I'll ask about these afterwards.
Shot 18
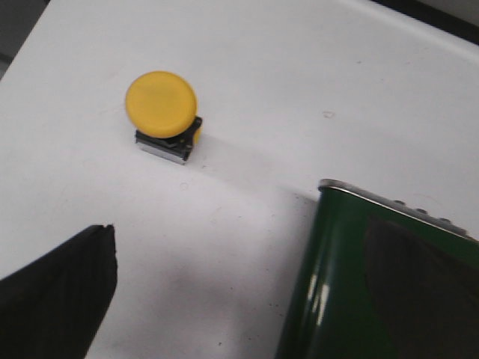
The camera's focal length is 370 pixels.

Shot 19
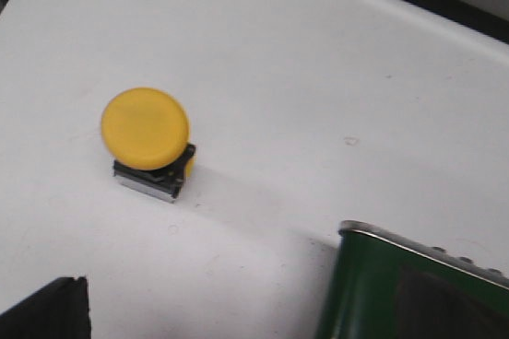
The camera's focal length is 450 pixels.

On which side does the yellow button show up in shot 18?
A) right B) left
B
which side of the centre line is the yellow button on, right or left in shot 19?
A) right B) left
B
